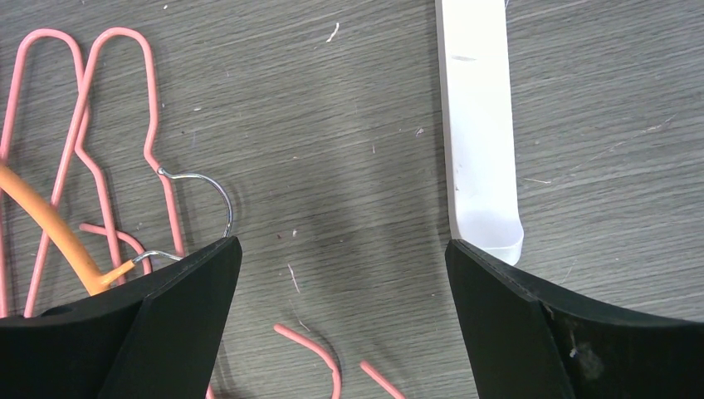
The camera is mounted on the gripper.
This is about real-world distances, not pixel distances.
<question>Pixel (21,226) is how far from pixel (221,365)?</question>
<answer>About 15.2 cm apart.</answer>
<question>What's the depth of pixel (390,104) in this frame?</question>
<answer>I'd estimate 19.3 cm.</answer>
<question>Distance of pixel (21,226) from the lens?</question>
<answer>About 21.9 cm.</answer>
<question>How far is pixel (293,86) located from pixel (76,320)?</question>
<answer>16.2 cm</answer>
